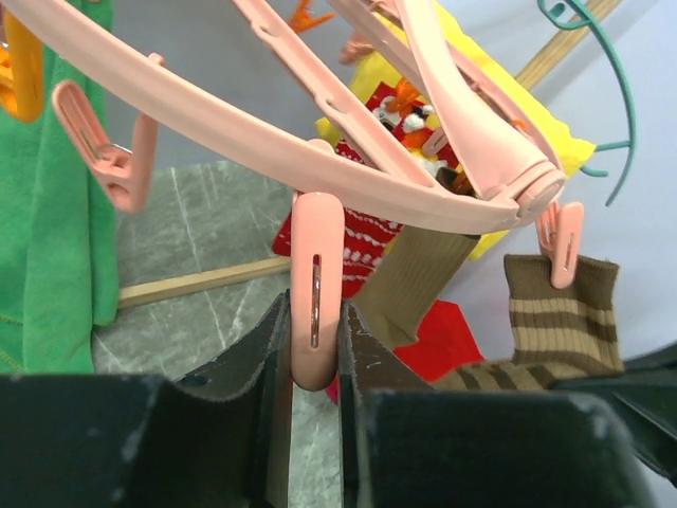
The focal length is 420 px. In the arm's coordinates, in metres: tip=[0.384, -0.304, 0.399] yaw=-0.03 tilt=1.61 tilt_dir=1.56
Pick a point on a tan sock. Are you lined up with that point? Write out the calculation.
Tan sock: at (563, 327)
Spot straight below the gripper: (129, 499)
Error right in the image ≈ 0.175 m
Error up in the image ≈ 0.053 m
Image right, in the arm's axes = (cos(yaw), sin(yaw)) = (cos(-0.03), sin(-0.03)) = (1.000, -0.030)
Image up, in the arm's axes = (-sin(yaw), cos(yaw)) = (0.030, 1.000)
Move = error right × image right + error up × image up = 0.175 × (1.000, -0.030) + 0.053 × (0.030, 1.000) = (0.177, 0.048) m
New position = tip + move = (0.384, -0.304) + (0.177, 0.048) = (0.561, -0.256) m
Length of the move = √(0.177² + 0.048²) = 0.183 m
Lined up (within 0.02 m)? 0.183 ≥ 0.02, so no
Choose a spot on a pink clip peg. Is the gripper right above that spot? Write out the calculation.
Pink clip peg: at (561, 222)
Spot straight below the gripper: (129, 499)
Error right in the image ≈ 0.145 m
Error up in the image ≈ 0.095 m
Image right, in the arm's axes = (cos(yaw), sin(yaw)) = (cos(-0.03), sin(-0.03)) = (1.000, -0.030)
Image up, in the arm's axes = (-sin(yaw), cos(yaw)) = (0.030, 1.000)
Move = error right × image right + error up × image up = 0.145 × (1.000, -0.030) + 0.095 × (0.030, 1.000) = (0.148, 0.091) m
New position = tip + move = (0.384, -0.304) + (0.148, 0.091) = (0.532, -0.213) m
Length of the move = √(0.148² + 0.091²) = 0.174 m
Lined up (within 0.02 m)? 0.174 ≥ 0.02, so no
